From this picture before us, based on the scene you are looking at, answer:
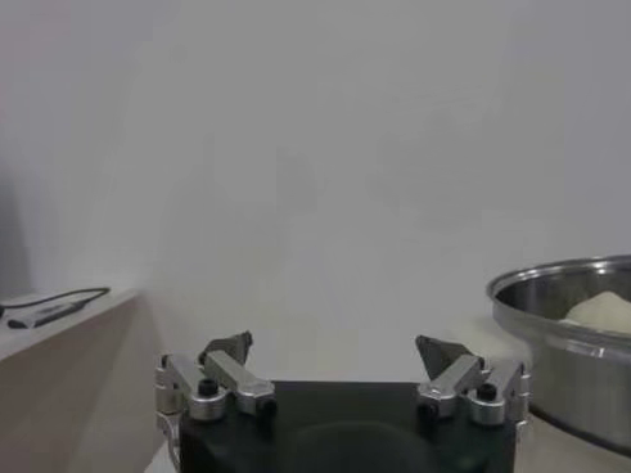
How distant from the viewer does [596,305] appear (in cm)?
39.3

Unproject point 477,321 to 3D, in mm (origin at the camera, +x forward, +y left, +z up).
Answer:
(363, -140, -74)

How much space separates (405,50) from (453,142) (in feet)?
0.511

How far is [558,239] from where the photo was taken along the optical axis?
64.4 centimetres

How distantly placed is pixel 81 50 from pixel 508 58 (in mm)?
672

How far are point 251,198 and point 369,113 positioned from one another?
0.228m

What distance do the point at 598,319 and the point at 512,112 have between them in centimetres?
36.5

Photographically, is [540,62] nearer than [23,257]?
Yes

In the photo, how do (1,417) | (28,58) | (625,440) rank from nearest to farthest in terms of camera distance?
(625,440) → (28,58) → (1,417)

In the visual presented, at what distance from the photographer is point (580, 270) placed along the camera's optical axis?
43.4 cm

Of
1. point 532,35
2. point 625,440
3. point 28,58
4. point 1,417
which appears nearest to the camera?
point 625,440

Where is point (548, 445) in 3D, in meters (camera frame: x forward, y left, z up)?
(0.291, -0.163, -0.146)

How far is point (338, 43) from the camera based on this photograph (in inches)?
25.43

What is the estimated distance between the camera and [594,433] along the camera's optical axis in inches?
10.21

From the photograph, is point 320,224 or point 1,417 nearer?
point 320,224

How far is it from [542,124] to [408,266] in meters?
0.295

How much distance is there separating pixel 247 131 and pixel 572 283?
19.41 inches

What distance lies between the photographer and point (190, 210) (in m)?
0.692

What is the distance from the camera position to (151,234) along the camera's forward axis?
27.64 inches

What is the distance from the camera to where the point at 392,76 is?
2.110 feet

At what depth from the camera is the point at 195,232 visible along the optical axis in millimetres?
694

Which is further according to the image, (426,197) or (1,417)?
(1,417)

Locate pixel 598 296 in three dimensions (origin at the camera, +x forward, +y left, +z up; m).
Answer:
(0.401, -0.272, -0.057)
